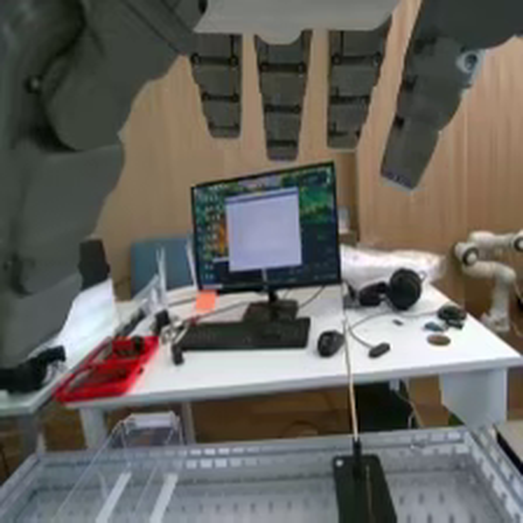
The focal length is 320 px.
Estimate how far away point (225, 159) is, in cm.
280.3
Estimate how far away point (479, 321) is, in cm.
252.0
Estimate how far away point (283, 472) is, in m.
0.480
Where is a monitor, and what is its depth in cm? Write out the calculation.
Pixel: (269, 232)
Edge pixels: (193, 233), (338, 225)
Size in pixels = sqrt((338 - 193)**2 + (233 - 225)**2) = 145 px
True size ~ 54.7 cm
Depth = focal length * true size / size in pixels = 320 * 54.7 / 145 = 120.7 cm
